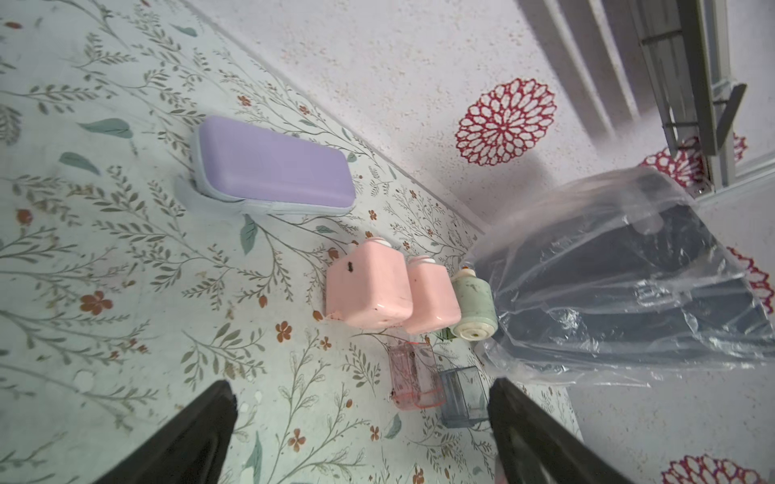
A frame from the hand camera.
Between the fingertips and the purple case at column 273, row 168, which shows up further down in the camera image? the fingertips
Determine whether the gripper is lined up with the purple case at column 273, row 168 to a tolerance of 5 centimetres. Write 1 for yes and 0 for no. 0
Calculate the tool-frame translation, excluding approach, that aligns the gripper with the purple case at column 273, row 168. 8.6 centimetres to the left and 3.1 centimetres up
